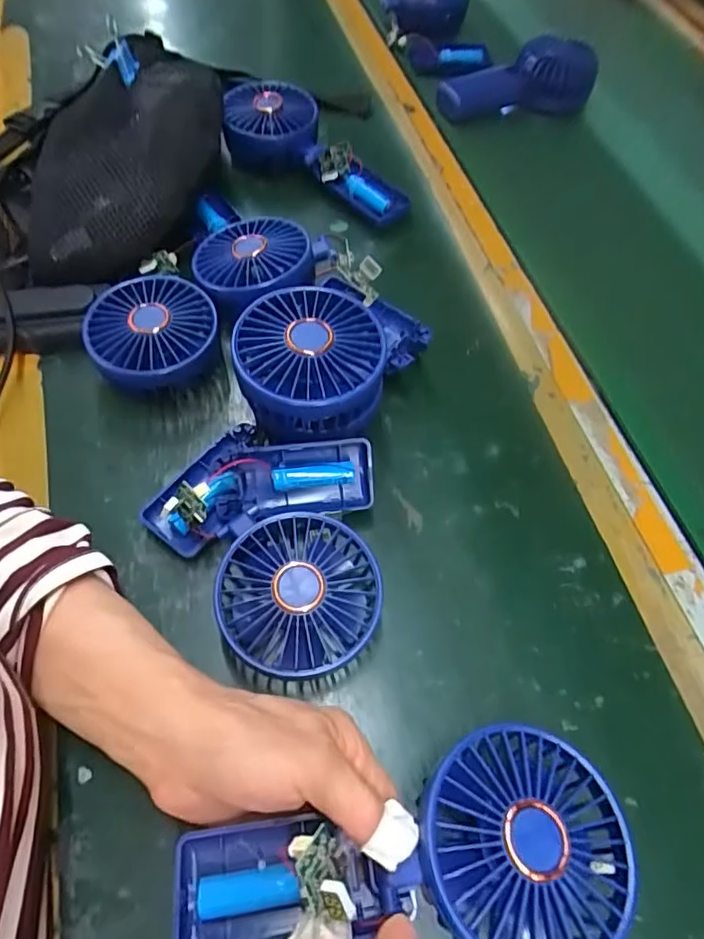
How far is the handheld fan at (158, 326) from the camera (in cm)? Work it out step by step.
Endpoints: (81, 333), (219, 333)
Physical size ≈ 9.7 cm
Apparent size = 219 - 81 = 138 px
Focal length ≈ 570 px
Depth = focal length · physical size / apparent size = 570 · 9.7 / 138 = 40.1 cm
